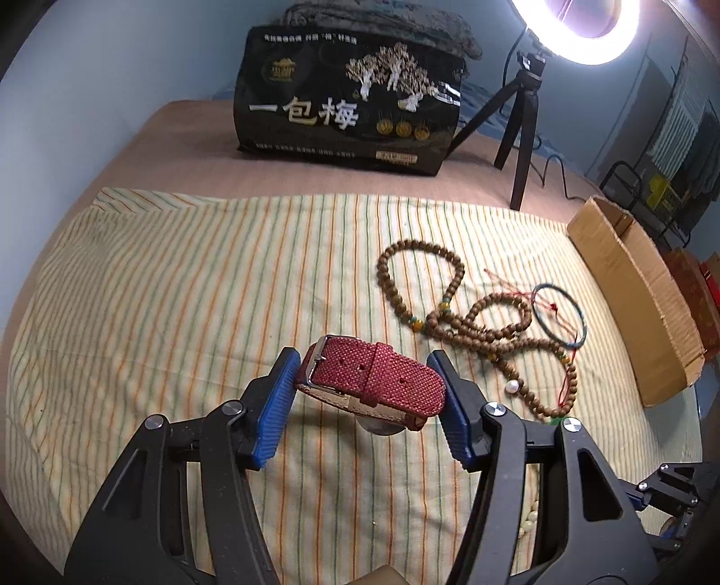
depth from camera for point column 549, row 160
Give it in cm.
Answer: 47.1 centimetres
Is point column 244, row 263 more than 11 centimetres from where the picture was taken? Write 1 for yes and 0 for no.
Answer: 1
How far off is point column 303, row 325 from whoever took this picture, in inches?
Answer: 6.3 inches
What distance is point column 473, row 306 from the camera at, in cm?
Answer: 18.5 centimetres
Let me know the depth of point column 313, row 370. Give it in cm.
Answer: 9.2 centimetres
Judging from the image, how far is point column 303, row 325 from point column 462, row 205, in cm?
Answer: 19.5 centimetres
